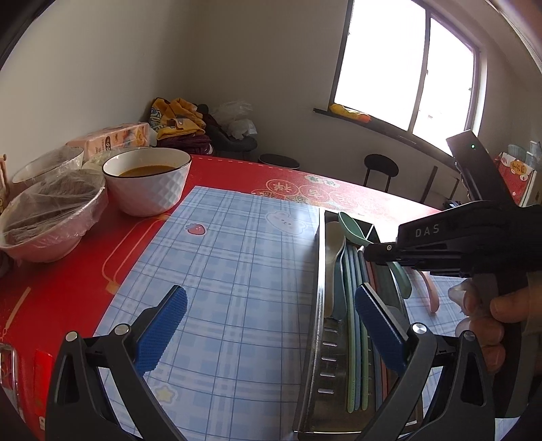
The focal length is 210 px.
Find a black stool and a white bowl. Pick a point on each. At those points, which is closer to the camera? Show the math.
Black stool: at (266, 158), depth ≈ 112.4 cm
White bowl: at (151, 195), depth ≈ 24.4 cm
Comparison: 24.4 < 112.4
Closer to the camera: white bowl
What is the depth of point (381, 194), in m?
0.561
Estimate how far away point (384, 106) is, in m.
1.133
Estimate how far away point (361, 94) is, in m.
1.109
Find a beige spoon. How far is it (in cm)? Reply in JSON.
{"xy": [335, 241], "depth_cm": 26.6}
